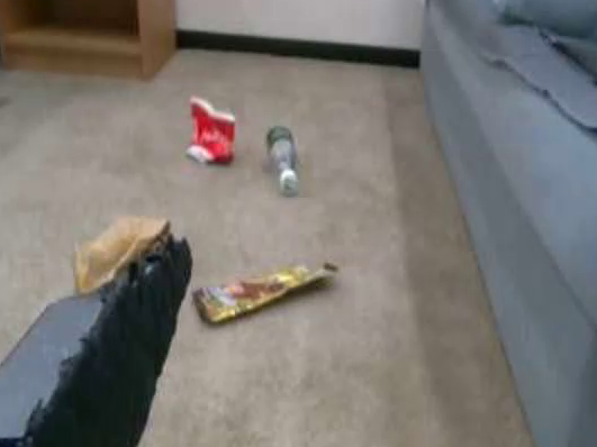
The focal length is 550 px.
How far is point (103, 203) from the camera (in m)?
1.005
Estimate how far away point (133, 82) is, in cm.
152.8
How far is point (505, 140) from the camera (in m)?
0.690
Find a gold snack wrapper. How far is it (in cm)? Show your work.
Pixel: (218, 303)
Endpoints: (197, 308), (332, 276)
Span in pixels = sqrt((332 - 197)^2 + (308 - 276)^2) = 139 px
Physical span: about 22.0 cm
Distance = focal length * physical span / span in pixels = 550 * 22.0 / 139 = 87.1 cm
